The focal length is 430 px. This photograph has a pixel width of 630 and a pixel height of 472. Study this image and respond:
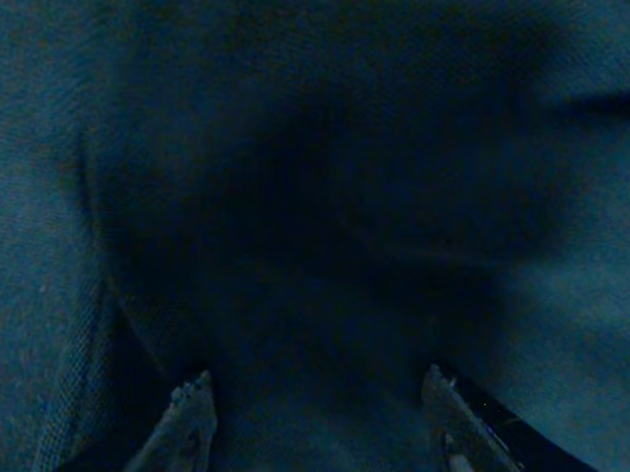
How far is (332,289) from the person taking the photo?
98mm

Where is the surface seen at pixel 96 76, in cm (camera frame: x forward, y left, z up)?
(8.9, 4.6, 3.3)

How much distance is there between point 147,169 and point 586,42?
0.320 feet

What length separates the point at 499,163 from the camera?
0.095m

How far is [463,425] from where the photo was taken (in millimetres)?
71

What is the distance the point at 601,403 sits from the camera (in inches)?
3.94

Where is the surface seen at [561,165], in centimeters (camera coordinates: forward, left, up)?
(9.6, -5.6, 1.6)

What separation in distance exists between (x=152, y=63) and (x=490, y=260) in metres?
0.085

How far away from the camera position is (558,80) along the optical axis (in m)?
0.091

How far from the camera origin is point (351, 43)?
9.0cm

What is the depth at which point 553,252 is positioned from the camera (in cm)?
9.7

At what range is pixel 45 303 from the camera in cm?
9.4

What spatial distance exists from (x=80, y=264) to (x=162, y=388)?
0.033 meters

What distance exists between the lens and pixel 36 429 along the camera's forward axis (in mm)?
97

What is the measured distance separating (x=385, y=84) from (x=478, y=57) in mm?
21

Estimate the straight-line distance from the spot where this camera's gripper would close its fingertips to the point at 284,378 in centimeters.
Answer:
0.8

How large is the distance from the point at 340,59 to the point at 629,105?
2.58 inches

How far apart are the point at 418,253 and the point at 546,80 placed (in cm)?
4.7

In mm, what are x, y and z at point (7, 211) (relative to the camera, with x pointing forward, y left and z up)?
(92, 67, 5)

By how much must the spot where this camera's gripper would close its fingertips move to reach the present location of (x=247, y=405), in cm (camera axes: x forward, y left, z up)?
(0.4, 1.6, -0.6)

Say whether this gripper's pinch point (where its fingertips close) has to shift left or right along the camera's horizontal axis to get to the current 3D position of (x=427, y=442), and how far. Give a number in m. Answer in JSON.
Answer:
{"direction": "right", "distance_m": 0.027}
